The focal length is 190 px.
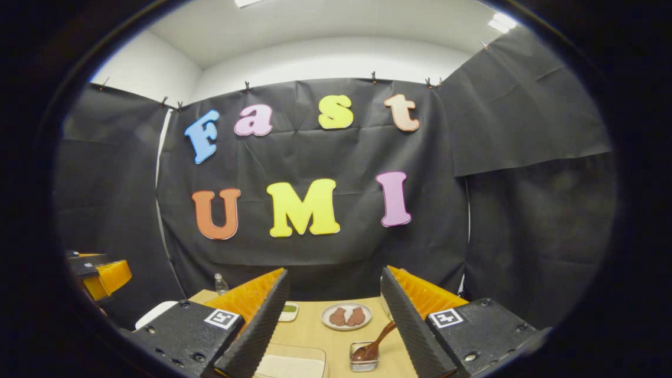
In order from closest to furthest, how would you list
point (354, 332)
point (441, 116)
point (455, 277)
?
point (354, 332), point (455, 277), point (441, 116)

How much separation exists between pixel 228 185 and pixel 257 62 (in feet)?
4.236

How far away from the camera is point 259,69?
3.816 feet

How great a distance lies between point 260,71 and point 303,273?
1.656 meters

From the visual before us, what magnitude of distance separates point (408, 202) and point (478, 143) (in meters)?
0.557

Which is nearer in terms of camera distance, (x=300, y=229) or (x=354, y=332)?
(x=354, y=332)

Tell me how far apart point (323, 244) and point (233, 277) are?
57.0cm

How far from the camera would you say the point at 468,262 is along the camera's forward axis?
846 millimetres

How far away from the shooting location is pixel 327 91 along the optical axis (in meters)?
1.079

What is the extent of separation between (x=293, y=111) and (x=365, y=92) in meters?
0.498

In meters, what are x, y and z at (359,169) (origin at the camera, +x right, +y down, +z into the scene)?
(0.125, -0.117, 1.011)

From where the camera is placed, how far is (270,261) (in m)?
0.888

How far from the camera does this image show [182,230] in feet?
2.566

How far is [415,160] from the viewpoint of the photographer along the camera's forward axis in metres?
1.006

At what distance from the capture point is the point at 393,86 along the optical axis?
112.7cm

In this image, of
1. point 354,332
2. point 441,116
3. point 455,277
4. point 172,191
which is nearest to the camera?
point 354,332

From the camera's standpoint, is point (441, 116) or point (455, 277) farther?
point (441, 116)

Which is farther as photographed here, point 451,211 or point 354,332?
point 451,211

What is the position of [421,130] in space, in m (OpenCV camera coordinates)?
(0.533, -0.414, 1.049)

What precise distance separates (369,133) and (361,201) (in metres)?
0.446

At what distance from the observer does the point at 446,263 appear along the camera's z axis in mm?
891

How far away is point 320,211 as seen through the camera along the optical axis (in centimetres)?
96.3

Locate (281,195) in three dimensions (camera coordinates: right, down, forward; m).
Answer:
(-0.280, 0.035, 0.962)
